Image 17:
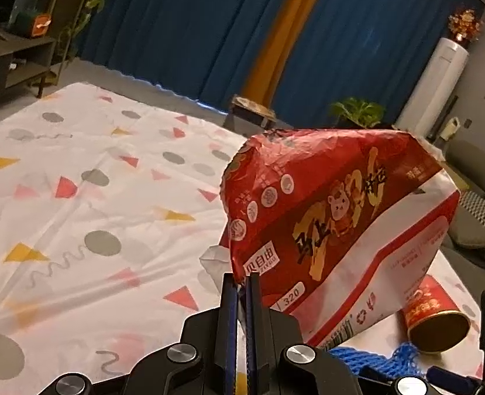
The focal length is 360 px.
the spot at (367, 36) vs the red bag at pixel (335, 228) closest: The red bag at pixel (335, 228)
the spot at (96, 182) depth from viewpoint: 0.35 meters
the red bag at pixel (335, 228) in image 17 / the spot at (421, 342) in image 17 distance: 0.28 meters
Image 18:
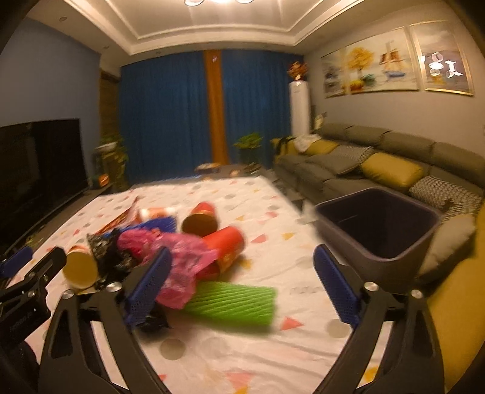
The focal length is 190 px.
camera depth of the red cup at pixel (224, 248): 0.28 meters
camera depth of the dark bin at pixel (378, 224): 0.37 meters
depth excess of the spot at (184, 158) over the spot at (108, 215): 2.75 meters
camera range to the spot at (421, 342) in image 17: 0.33 meters
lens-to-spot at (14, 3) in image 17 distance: 1.39 meters
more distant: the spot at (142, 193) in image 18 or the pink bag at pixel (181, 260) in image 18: The spot at (142, 193) in image 18
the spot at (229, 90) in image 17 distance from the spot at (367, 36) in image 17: 1.43 meters
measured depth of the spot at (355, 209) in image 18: 0.40 meters
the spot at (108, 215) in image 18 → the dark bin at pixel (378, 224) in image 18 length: 0.78 meters
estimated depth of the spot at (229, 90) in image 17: 3.20 meters
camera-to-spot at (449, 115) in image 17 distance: 3.16 meters
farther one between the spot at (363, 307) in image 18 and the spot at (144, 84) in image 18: The spot at (144, 84) in image 18
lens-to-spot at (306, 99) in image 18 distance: 2.91 meters
